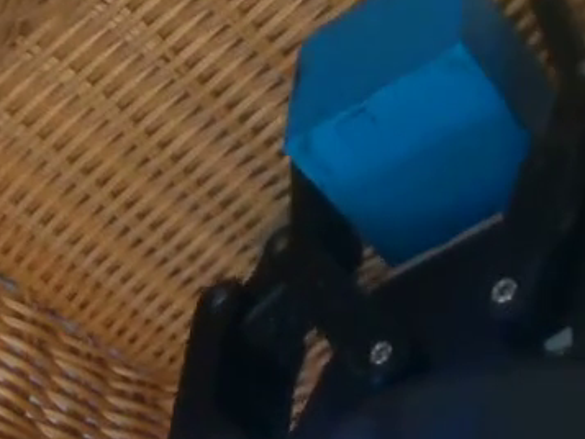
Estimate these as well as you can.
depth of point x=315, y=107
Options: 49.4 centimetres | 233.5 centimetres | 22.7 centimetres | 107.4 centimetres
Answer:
22.7 centimetres
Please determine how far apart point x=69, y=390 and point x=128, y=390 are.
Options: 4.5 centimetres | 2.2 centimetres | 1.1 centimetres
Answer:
2.2 centimetres
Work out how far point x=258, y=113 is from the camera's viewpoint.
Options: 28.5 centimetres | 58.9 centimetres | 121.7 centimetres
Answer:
28.5 centimetres
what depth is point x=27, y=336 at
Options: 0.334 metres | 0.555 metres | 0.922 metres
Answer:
0.334 metres
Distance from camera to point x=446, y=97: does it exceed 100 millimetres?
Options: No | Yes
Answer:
Yes
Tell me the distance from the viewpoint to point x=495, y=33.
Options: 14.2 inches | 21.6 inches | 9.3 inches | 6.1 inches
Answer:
9.3 inches
